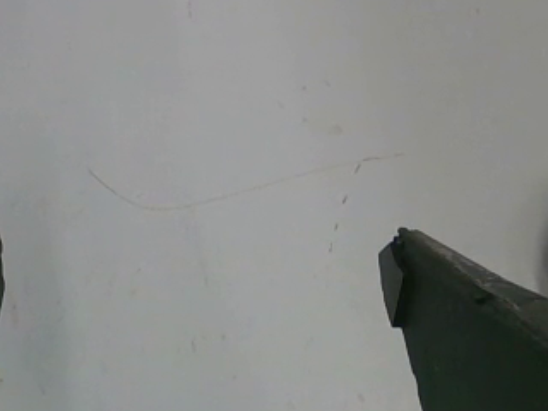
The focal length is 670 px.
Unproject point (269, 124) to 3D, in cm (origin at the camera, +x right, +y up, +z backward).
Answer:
(-0.3, 4.3, -35.6)

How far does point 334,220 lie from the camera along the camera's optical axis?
348 millimetres

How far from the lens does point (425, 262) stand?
135 millimetres

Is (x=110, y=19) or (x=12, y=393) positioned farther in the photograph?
(x=110, y=19)

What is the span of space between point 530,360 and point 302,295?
243 millimetres

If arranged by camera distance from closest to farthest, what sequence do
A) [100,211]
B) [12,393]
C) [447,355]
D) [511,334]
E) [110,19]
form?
1. [511,334]
2. [447,355]
3. [12,393]
4. [100,211]
5. [110,19]

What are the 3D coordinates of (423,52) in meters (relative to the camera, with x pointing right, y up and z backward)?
(0.085, 0.088, -0.387)

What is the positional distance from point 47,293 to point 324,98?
17.7 cm

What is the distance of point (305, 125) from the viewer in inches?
14.18

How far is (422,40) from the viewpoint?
390 mm

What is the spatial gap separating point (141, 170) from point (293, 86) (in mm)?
96

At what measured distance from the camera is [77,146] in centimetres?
33.3

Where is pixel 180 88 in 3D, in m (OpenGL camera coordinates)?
(-0.050, 0.063, -0.352)

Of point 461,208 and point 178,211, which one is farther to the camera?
point 461,208

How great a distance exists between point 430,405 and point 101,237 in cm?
22.1

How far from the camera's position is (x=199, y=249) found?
33.0cm

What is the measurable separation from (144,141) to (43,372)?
0.123 metres

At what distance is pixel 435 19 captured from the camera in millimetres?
395

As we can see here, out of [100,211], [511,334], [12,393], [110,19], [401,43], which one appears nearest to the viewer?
[511,334]

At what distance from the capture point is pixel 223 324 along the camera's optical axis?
32.2 centimetres

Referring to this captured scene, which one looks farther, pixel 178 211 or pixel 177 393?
pixel 178 211

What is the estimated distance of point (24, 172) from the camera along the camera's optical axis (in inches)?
12.74

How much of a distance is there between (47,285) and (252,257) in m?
0.100
